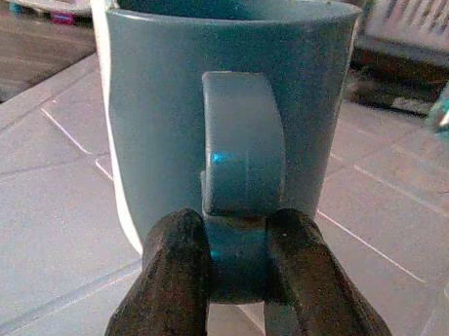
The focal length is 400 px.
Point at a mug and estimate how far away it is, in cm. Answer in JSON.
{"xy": [223, 83], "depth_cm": 9.3}
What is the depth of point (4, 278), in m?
0.157
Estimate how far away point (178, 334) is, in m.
0.061
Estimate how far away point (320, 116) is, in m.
0.119
